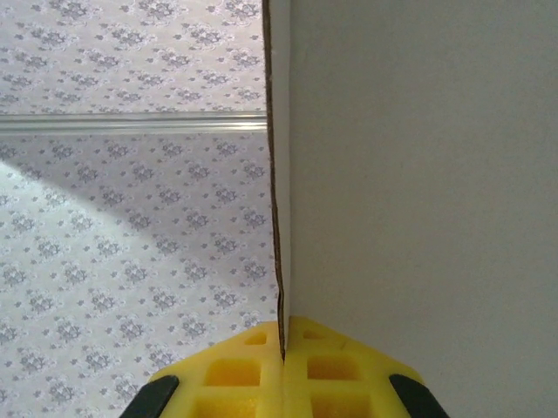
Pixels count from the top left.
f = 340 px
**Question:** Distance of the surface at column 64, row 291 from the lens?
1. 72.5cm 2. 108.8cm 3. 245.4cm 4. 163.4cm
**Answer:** 1. 72.5cm

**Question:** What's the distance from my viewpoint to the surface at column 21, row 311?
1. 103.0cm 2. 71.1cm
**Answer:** 2. 71.1cm

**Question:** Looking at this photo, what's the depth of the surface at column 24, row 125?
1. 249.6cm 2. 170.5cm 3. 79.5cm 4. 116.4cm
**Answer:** 3. 79.5cm

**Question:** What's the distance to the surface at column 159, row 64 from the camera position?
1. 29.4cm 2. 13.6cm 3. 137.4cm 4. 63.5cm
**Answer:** 4. 63.5cm

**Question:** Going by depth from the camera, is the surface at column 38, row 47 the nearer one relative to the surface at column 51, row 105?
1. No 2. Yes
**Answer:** 2. Yes

